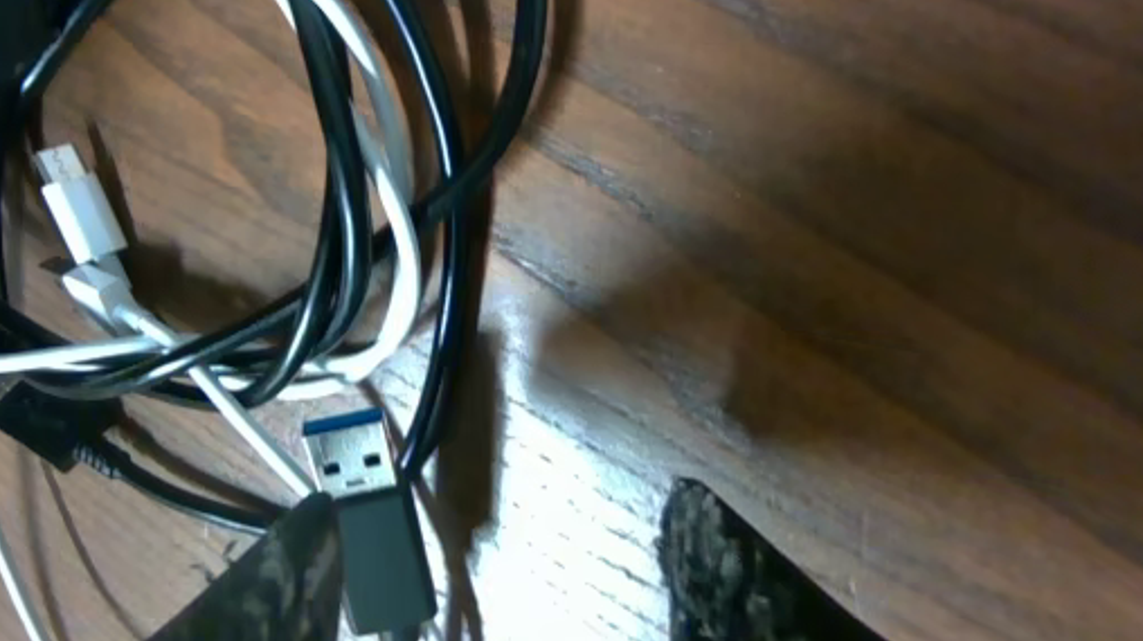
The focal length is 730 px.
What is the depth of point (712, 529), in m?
0.082
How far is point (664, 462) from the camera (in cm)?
11.4
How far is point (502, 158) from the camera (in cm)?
11.6
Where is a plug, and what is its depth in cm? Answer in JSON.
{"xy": [390, 603], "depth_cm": 11.3}
